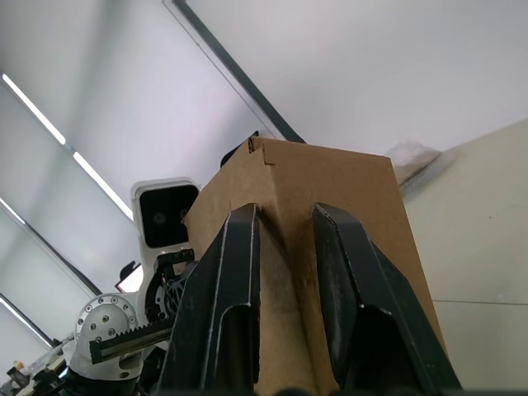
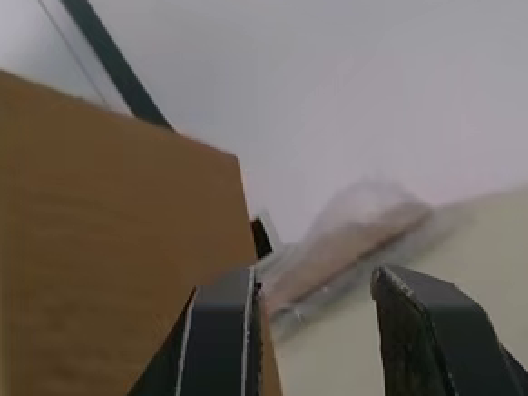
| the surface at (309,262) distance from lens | 75.3 cm. |
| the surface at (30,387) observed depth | 10.5 cm. |
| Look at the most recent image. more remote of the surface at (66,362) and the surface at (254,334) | The surface at (66,362). |
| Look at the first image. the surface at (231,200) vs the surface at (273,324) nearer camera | The surface at (273,324). |
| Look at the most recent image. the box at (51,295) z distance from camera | 11.4 cm. |
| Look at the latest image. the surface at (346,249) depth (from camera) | 74.2 cm. |
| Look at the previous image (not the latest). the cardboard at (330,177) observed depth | 11.6 cm. |
